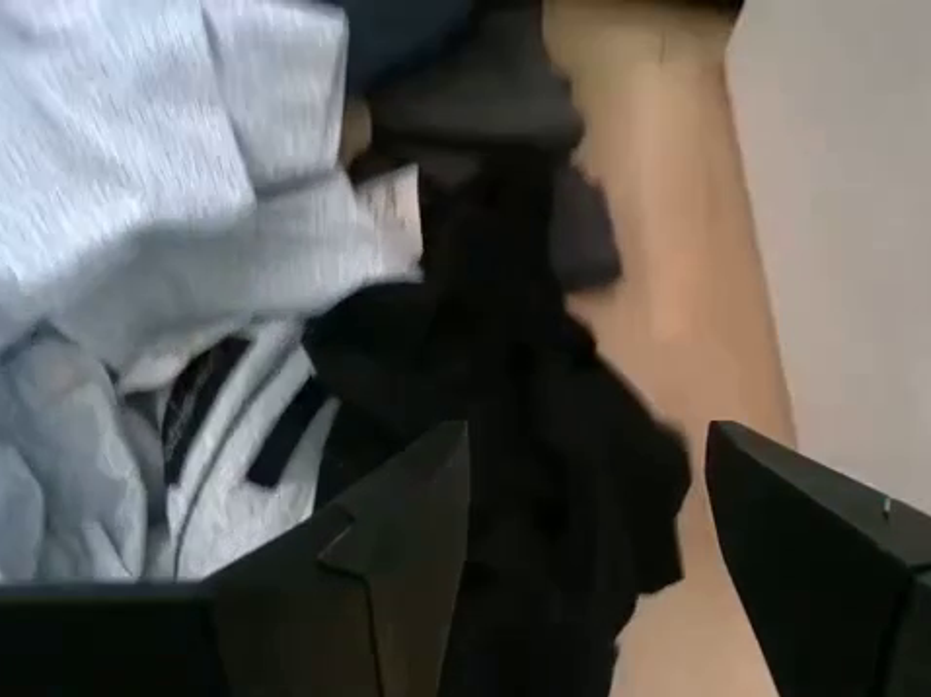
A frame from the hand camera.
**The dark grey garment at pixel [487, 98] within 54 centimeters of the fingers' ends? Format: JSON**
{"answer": true}

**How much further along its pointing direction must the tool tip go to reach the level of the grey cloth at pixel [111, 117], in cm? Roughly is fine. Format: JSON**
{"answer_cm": 12}

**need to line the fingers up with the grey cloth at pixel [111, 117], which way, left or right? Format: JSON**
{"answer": "left"}

